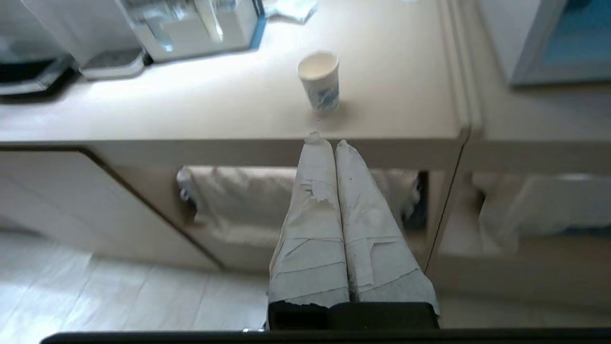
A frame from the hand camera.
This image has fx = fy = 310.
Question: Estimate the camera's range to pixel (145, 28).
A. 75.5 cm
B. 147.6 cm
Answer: A

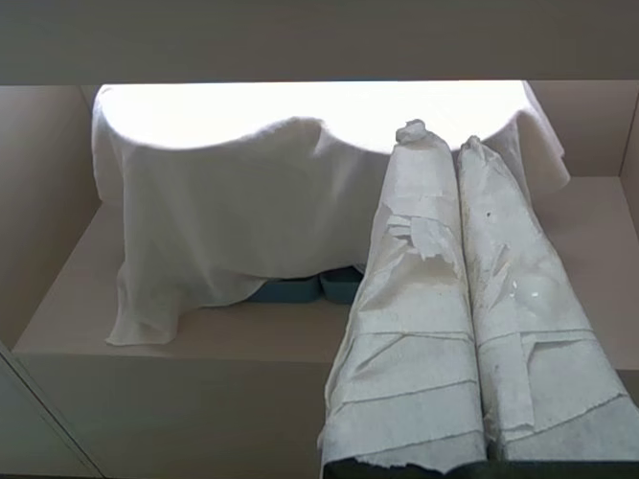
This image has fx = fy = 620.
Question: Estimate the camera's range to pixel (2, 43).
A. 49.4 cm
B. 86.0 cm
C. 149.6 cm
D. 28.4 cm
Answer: A

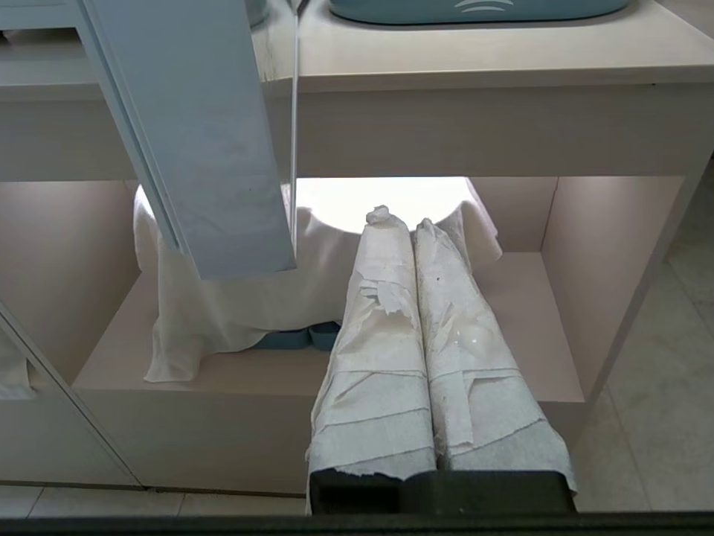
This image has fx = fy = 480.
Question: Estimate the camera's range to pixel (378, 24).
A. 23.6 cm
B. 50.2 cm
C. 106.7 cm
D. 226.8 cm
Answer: B

